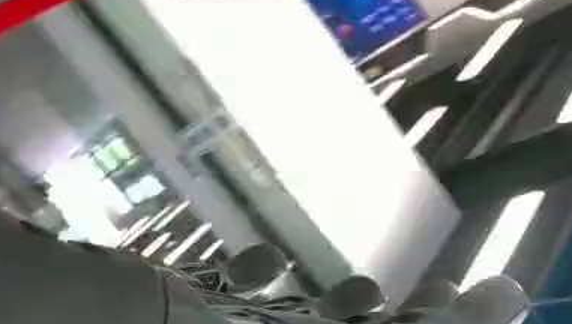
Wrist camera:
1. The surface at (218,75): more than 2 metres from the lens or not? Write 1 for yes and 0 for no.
1
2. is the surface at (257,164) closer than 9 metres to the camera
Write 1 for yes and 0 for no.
1
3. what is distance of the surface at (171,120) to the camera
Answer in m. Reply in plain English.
It's roughly 3.9 metres from the lens.
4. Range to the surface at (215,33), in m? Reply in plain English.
3.4 metres from the camera.
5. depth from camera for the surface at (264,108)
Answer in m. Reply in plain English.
It's about 3.5 metres away.
